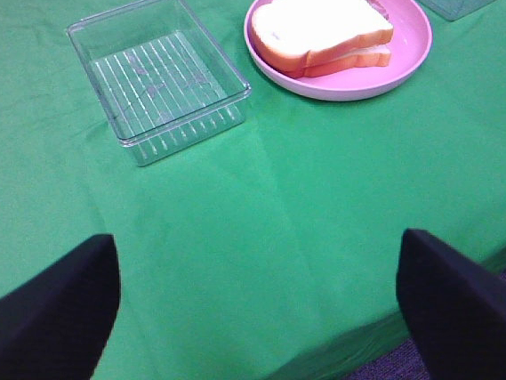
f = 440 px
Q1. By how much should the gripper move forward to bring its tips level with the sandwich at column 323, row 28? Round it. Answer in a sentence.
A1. In the gripper's forward direction, the gap from the tips to the sandwich at column 323, row 28 measures 0.37 m.

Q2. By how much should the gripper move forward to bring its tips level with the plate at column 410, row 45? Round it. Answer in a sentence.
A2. In the gripper's forward direction, the gap from the tips to the plate at column 410, row 45 measures 0.41 m.

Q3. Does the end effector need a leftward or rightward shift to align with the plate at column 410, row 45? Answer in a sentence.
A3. The plate at column 410, row 45 is positioned to the gripper's right.

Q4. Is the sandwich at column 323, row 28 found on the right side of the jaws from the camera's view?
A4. yes

